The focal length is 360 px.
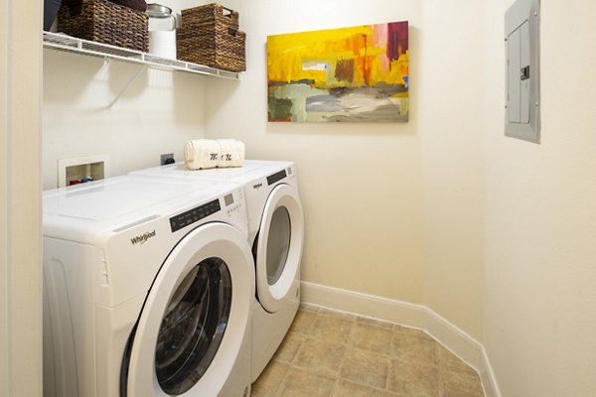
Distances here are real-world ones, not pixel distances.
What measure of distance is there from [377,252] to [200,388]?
4.06 feet

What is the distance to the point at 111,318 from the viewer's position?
797 millimetres

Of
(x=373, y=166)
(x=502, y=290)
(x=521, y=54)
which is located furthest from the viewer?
(x=373, y=166)

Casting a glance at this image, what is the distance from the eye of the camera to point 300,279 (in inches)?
90.0

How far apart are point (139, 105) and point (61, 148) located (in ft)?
1.65

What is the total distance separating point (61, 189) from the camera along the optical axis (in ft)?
4.35

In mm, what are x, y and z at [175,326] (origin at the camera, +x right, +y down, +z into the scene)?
(-416, 433, 1220)

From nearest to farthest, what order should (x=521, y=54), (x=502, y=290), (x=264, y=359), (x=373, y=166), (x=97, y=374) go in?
(x=97, y=374) → (x=521, y=54) → (x=502, y=290) → (x=264, y=359) → (x=373, y=166)

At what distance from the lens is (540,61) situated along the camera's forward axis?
95 cm

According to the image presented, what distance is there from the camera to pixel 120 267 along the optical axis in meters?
0.82

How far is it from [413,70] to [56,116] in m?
1.67

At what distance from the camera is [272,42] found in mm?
2131

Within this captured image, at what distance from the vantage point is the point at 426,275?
1957 mm

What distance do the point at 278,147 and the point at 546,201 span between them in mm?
1558

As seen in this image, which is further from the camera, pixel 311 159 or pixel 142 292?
pixel 311 159

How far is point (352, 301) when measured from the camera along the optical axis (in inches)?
85.6

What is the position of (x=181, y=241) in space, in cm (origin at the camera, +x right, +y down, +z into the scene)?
(-32, 12, 98)

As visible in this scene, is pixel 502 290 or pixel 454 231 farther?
pixel 454 231

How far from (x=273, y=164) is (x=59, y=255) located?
1.26 metres

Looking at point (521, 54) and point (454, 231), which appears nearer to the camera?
point (521, 54)

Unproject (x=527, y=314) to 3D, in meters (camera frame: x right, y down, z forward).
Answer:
(0.66, 0.33, 1.04)

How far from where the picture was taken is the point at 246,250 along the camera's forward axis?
1.29 m

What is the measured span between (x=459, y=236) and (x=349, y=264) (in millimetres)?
666
